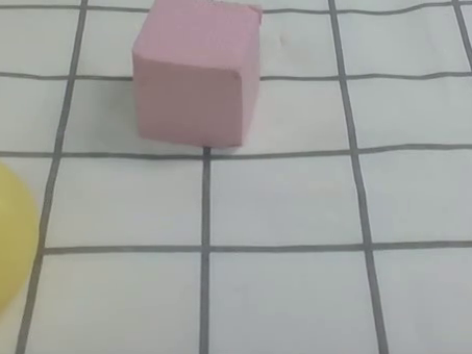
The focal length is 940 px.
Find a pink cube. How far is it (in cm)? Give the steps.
Position in the image: (197, 43)
Opposite edges: (186, 143), (204, 0)
Apparent size = sqrt((204 - 186)^2 + (143 - 0)^2) = 144 px
Physical size ≈ 4.7 cm
Distance = focal length * physical size / apparent size = 940 * 4.7 / 144 = 30.7 cm
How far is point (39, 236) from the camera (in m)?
0.279
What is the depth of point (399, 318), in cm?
26.0
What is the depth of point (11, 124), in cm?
31.5
